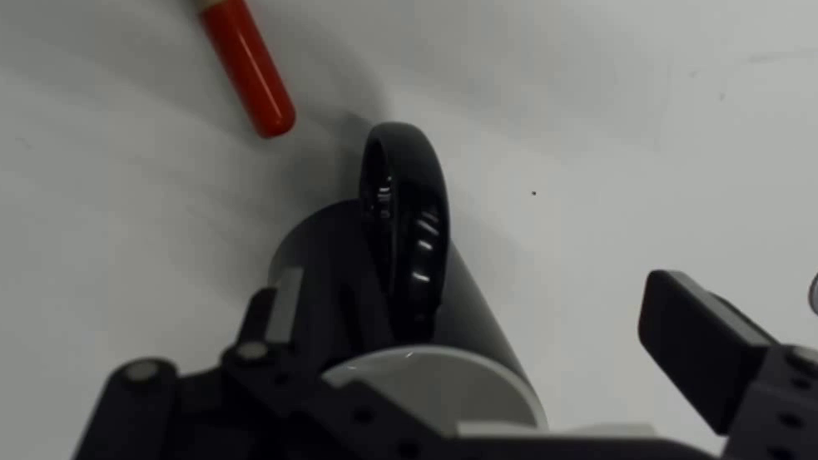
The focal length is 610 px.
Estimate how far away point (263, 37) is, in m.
0.23
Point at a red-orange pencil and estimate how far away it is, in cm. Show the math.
Location: (225, 17)
Edge pixels: (206, 31), (249, 11)
Apparent span = sqrt((249 - 206)^2 + (31 - 11)^2) = 47 px
Actual span ≈ 1.7 cm
Depth = focal length * actual span / apparent span = 610 * 1.7 / 47 = 22.1 cm
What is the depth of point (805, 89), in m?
0.25
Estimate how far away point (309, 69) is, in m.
0.24
